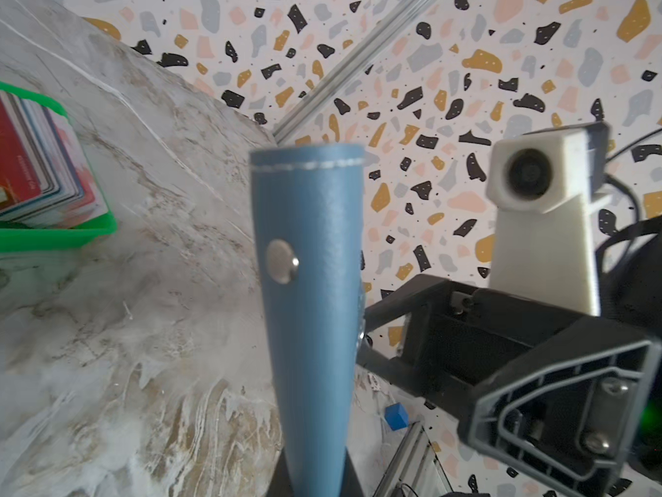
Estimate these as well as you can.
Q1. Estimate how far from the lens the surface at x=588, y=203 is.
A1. 0.155 m

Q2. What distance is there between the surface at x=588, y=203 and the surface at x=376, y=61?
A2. 0.747 m

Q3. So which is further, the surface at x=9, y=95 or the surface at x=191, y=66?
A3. the surface at x=191, y=66

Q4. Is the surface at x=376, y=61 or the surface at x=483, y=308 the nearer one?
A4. the surface at x=483, y=308

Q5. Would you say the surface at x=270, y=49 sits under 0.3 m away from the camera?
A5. no

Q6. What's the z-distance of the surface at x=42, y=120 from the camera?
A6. 0.269 m

